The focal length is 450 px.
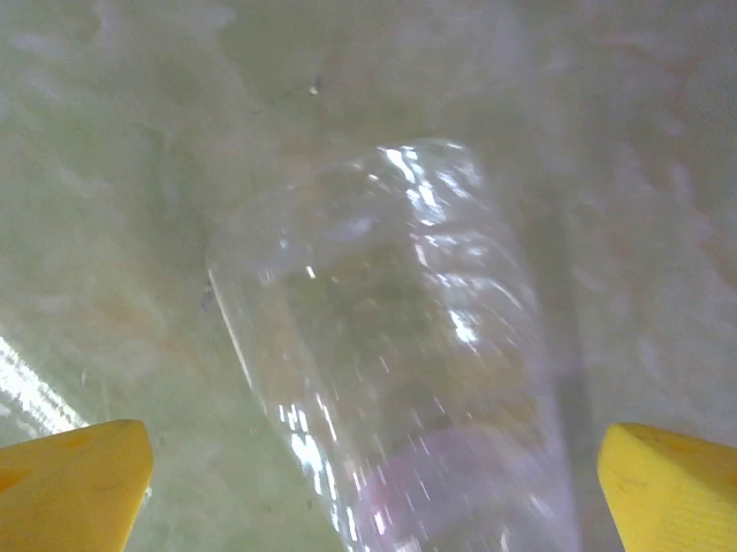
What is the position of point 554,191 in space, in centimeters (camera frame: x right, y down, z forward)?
(5.9, -2.7, 14.4)

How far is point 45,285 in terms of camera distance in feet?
0.366

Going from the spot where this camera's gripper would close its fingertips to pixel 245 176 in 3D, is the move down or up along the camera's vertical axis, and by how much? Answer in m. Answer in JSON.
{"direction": "up", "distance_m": 0.055}

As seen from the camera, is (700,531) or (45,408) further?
(45,408)

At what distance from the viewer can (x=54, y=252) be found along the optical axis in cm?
10.9

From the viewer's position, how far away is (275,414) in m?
0.144

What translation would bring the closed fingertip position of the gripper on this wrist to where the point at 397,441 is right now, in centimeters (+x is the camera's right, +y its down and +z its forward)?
(0.9, 3.0, 6.7)

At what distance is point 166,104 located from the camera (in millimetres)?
105

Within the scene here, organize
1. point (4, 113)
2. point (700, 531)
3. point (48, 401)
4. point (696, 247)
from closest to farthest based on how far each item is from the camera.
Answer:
point (700, 531), point (4, 113), point (48, 401), point (696, 247)

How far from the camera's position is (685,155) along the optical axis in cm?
15.3

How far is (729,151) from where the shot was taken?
15.8 centimetres

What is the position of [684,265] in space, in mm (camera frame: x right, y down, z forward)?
(121, -4, 172)

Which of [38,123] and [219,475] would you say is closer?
[38,123]

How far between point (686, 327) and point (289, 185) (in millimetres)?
172

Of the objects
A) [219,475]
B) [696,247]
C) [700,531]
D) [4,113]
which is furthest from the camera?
[696,247]

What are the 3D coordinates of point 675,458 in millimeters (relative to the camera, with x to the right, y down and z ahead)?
(51, 30, 74)

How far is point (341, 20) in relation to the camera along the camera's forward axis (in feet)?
0.358

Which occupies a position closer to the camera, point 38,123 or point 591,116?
point 38,123

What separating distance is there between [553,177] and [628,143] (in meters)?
0.029

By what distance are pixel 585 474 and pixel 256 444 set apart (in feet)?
0.489

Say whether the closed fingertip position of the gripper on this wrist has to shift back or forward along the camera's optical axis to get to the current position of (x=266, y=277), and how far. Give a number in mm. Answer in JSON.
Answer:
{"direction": "forward", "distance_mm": 32}

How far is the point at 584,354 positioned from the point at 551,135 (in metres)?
0.087

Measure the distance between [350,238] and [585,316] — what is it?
9.7 cm

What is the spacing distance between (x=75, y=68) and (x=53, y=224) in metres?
0.036

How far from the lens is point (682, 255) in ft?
0.556

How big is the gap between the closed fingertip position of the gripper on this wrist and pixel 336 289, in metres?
0.048

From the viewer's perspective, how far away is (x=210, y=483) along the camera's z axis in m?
0.146
